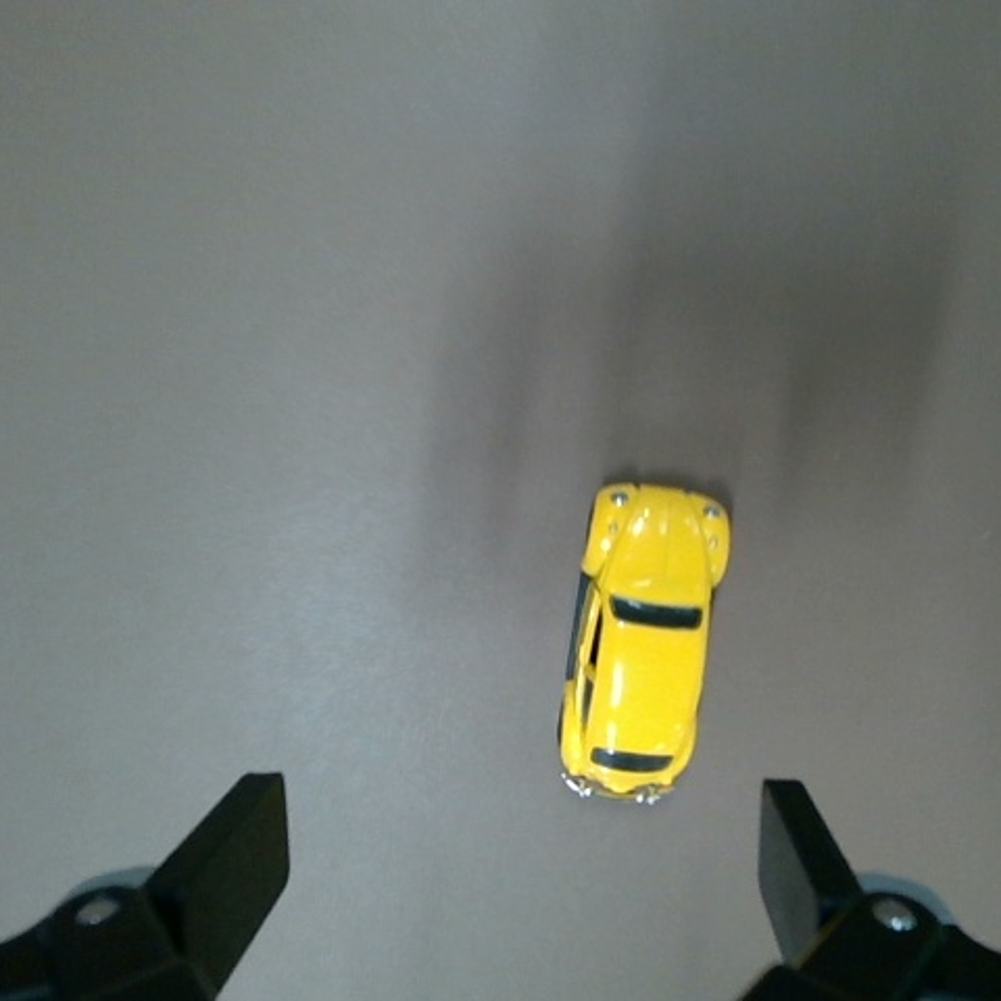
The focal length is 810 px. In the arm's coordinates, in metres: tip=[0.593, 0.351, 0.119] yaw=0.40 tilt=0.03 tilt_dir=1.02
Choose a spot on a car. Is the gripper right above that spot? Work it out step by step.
Car: at (641, 641)
Going straight down, the gripper lands at: (543, 637)
Error right in the picture ≈ 0.031 m
Error up in the picture ≈ 0.007 m
Picture right, in the arm's axes = (cos(yaw), sin(yaw)) = (cos(0.40), sin(0.40)) = (0.921, 0.389)
Picture up, in the arm's axes = (-sin(yaw), cos(yaw)) = (-0.389, 0.921)
Move = error right · picture right + error up · picture up = 0.031 · (0.921, 0.389) + 0.007 · (-0.389, 0.921) = (0.026, 0.019) m
New position = tip + move = (0.593, 0.351) + (0.026, 0.019) = (0.619, 0.370) m
Length of the move = √(0.026² + 0.019²) = 0.032 m
Lined up (within 0.02 m)? 0.032 ≥ 0.02, so no
